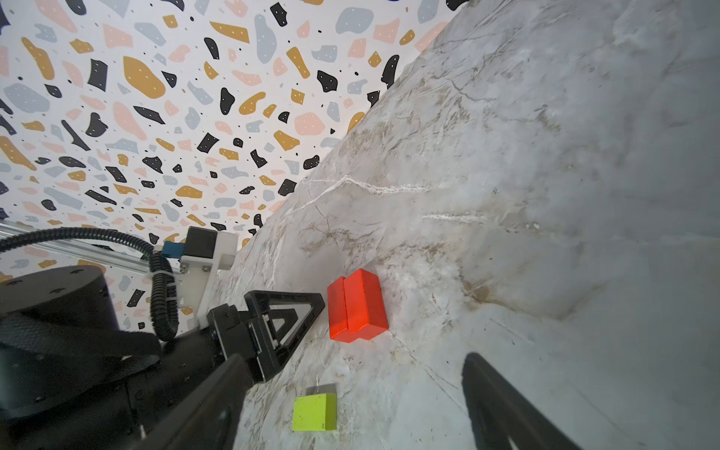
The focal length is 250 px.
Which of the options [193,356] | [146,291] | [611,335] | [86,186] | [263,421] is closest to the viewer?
[611,335]

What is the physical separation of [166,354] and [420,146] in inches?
12.77

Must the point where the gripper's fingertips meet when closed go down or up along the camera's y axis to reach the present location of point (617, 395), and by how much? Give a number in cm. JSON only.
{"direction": "down", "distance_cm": 3.5}

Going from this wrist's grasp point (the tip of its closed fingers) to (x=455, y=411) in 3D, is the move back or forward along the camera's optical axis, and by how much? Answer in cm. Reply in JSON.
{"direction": "forward", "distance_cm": 9.1}

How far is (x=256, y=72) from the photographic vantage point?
46.1cm

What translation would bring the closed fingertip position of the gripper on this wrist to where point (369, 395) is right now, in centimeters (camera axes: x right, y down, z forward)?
(1.5, 10.6, 14.9)

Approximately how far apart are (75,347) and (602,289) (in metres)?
0.31

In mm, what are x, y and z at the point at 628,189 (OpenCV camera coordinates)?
(175, -20, 161)

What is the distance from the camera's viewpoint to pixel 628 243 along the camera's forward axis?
15.2 centimetres

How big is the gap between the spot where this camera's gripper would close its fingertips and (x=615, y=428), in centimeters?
14.8

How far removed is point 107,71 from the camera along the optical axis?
1.446 feet

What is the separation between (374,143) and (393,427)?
13.72 inches

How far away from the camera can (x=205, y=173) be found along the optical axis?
1.982 feet

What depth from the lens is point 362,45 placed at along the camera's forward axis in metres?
0.44

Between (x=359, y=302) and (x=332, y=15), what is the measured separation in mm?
417

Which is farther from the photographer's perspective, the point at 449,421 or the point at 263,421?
the point at 263,421

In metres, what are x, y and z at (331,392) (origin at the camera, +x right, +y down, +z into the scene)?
(-0.026, 0.176, 0.281)

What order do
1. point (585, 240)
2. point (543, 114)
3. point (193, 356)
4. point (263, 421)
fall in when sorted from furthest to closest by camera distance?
1. point (263, 421)
2. point (543, 114)
3. point (193, 356)
4. point (585, 240)

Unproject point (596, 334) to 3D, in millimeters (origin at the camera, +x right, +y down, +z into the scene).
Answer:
(141, 61, 147)

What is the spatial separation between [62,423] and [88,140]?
1.947ft

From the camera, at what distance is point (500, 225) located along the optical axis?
8.38 inches

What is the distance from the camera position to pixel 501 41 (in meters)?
0.29

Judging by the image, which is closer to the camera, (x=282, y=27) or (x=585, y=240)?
(x=585, y=240)

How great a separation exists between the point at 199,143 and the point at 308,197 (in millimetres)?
267

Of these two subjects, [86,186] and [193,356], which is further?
[86,186]

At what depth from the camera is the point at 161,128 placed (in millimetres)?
520

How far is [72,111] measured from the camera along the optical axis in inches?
18.90
